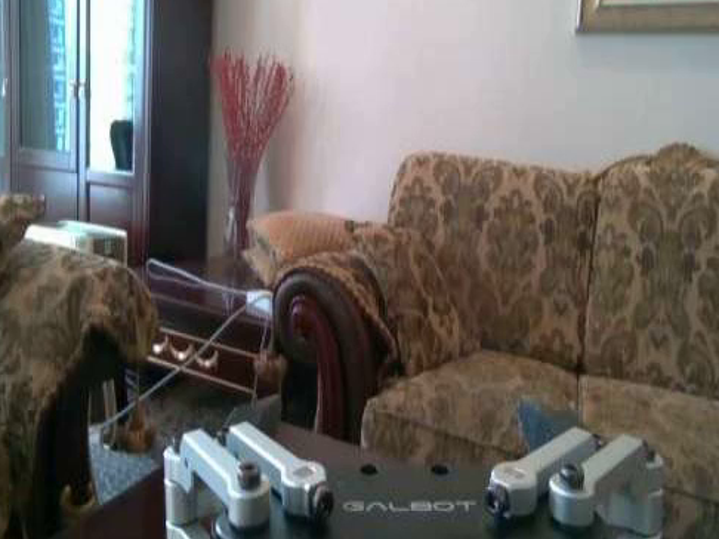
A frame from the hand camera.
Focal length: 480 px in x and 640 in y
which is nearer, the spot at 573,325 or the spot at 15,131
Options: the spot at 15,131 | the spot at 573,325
the spot at 573,325
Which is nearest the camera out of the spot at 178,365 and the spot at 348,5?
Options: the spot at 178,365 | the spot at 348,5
the spot at 178,365
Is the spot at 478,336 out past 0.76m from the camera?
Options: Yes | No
Yes
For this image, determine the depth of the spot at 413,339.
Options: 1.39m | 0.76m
1.39m
